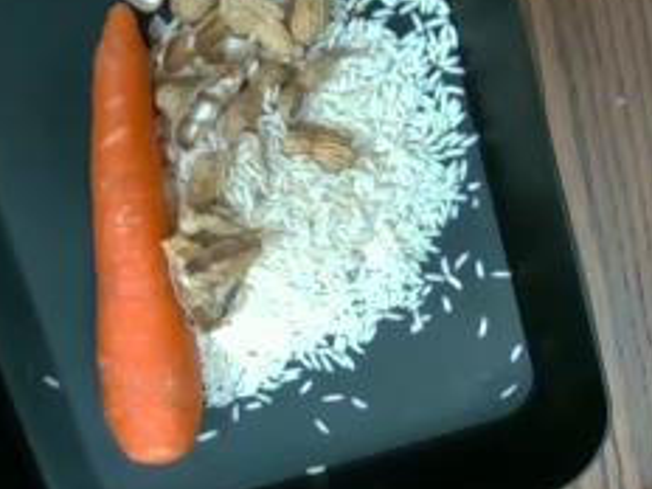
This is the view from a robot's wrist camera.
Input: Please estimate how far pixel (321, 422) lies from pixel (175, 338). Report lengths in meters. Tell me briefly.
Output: Around 0.06 metres, point to point.
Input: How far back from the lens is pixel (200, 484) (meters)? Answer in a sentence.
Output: The depth is 0.30 metres.
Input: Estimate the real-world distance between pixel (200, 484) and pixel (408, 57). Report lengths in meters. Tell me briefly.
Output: Estimated: 0.15 metres.
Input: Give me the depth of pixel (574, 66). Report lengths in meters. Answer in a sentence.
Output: It's roughly 0.29 metres from the lens.
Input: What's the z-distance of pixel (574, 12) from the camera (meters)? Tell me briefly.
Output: 0.29 metres, roughly.
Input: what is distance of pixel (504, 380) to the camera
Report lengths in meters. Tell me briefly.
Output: Close to 0.30 metres.
